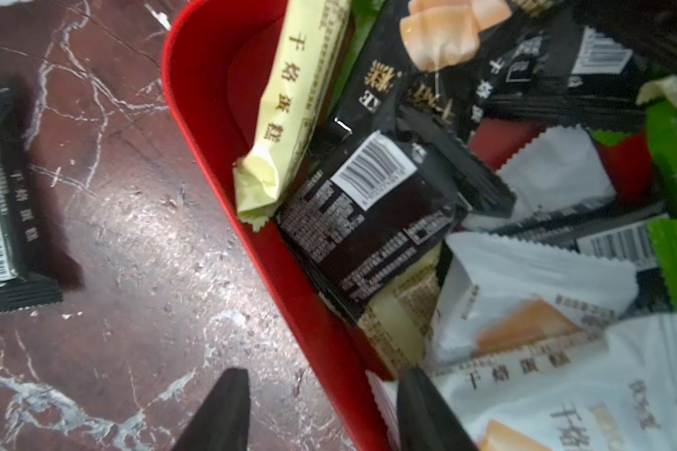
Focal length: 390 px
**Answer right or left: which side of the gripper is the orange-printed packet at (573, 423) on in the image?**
Right

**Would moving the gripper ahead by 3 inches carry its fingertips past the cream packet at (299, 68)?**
Yes

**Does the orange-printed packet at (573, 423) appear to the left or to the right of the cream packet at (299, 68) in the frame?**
Right

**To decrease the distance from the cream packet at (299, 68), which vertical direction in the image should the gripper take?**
Up

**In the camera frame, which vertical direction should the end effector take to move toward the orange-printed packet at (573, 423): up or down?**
Down

